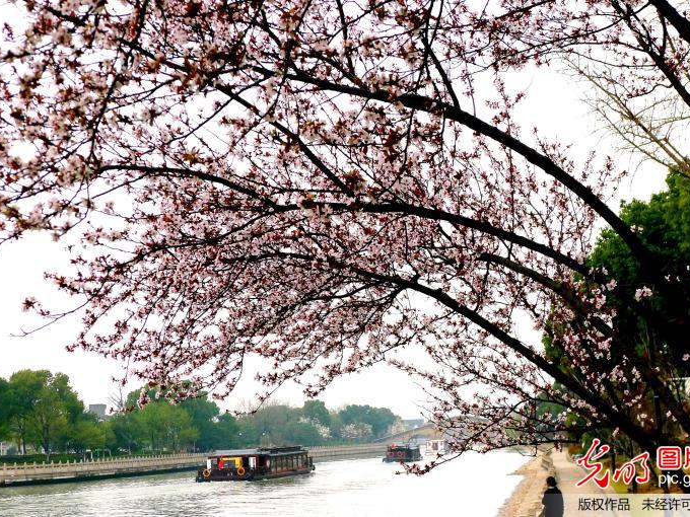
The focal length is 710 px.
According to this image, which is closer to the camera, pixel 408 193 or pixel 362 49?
pixel 362 49

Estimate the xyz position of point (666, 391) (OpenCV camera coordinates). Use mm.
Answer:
(3016, 1253, 6646)

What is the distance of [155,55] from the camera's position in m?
4.31

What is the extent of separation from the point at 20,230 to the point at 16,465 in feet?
221

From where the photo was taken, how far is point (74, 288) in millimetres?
4948

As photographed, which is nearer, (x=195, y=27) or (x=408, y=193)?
(x=195, y=27)

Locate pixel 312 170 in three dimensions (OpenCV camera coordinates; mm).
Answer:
(-291, -774, 6234)

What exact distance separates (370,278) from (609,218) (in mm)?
1971

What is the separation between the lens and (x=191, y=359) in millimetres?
6566

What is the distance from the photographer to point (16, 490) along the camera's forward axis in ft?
177

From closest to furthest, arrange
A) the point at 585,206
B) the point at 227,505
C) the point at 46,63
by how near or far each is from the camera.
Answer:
the point at 46,63 → the point at 585,206 → the point at 227,505

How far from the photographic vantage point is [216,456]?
194 feet

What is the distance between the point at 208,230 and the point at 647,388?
9.48 m

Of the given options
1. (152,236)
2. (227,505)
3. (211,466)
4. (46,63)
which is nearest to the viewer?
(46,63)

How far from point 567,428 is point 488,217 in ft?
7.67

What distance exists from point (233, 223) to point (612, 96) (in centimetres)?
639

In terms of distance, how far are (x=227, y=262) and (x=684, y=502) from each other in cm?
739

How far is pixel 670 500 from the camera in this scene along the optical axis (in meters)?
10.6

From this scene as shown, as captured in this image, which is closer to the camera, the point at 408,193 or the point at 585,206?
the point at 408,193

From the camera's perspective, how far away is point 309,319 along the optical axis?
276 inches

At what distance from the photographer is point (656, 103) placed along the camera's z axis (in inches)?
424

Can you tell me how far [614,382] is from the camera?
55.9 ft

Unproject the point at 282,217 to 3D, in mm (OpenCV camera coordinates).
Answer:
(-466, -307, 5276)
